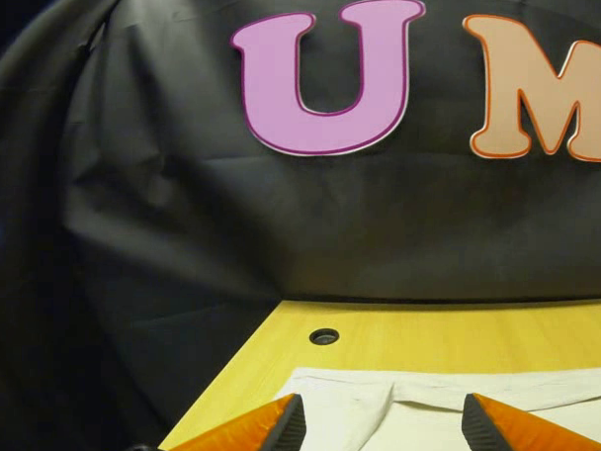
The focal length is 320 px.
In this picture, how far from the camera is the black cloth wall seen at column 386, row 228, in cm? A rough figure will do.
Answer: 54 centimetres
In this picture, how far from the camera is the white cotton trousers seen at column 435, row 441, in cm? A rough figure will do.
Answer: 24 centimetres
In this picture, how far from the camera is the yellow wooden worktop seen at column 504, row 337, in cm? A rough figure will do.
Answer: 43 centimetres
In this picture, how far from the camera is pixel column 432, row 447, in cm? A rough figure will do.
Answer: 24 centimetres
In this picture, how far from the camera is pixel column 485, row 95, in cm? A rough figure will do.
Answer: 41 centimetres
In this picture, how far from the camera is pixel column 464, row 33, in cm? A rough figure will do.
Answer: 38 centimetres
